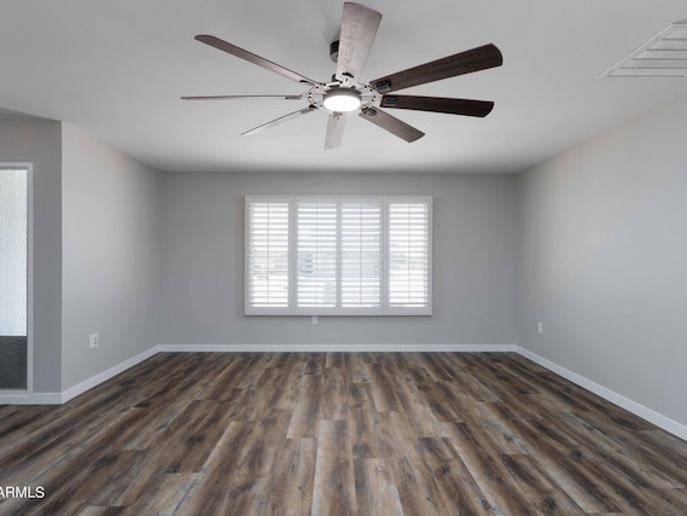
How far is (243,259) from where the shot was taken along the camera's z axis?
16.8 feet

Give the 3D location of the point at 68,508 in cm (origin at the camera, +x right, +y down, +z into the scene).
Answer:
(-137, 125, 190)

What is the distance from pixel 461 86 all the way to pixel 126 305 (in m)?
4.07

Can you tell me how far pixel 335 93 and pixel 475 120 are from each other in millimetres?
1700

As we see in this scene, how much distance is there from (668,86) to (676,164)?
0.56m

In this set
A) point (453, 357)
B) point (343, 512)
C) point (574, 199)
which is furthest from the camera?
point (453, 357)

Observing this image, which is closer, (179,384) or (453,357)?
(179,384)

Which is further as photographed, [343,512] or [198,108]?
[198,108]

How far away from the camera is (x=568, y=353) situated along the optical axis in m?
4.01

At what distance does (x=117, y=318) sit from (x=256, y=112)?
276cm

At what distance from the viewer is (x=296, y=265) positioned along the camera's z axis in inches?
199

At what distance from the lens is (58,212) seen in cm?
331

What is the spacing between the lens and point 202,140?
3.78 metres

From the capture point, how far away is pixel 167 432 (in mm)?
2737

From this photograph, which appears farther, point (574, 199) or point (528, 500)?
point (574, 199)

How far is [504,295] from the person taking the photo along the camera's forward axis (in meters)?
5.17

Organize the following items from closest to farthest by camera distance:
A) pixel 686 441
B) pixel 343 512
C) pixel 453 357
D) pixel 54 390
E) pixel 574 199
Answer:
pixel 343 512 < pixel 686 441 < pixel 54 390 < pixel 574 199 < pixel 453 357

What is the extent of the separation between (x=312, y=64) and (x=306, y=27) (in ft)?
1.24

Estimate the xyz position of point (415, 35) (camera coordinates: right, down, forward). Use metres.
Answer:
(0.39, -1.19, 2.04)

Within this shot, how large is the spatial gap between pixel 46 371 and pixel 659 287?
5036mm

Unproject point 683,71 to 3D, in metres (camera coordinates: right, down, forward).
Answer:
(2.12, -1.16, 2.37)

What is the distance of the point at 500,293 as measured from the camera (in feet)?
17.0

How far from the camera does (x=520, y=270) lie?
504cm
